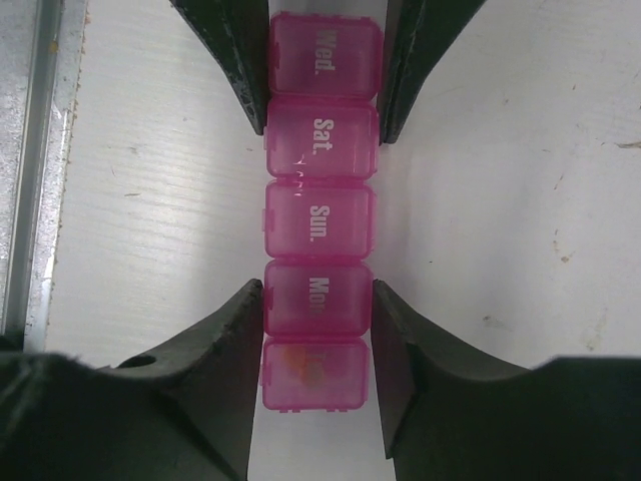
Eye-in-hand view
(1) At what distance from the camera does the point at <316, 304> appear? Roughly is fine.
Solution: About 0.14 metres
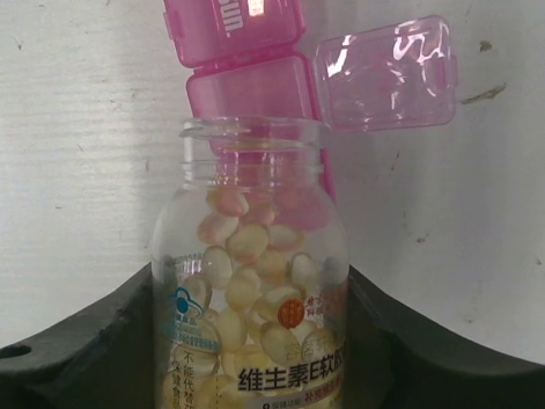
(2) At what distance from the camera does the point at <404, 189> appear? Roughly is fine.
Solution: About 0.17 metres
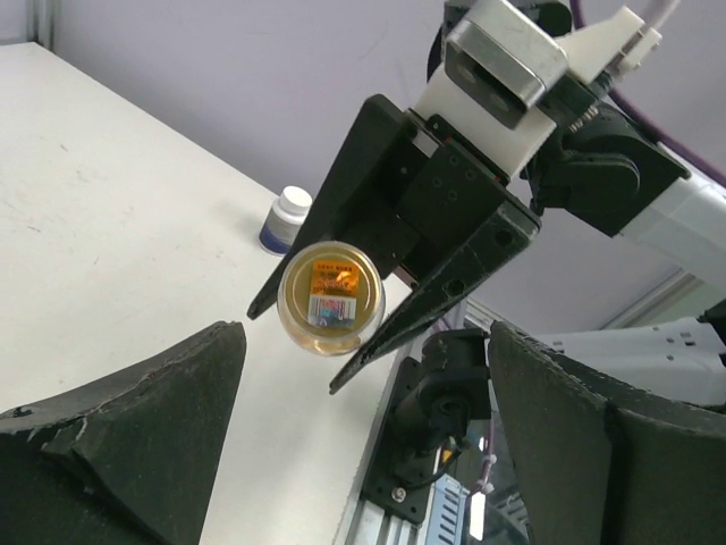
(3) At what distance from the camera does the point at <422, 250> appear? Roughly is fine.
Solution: About 0.25 metres
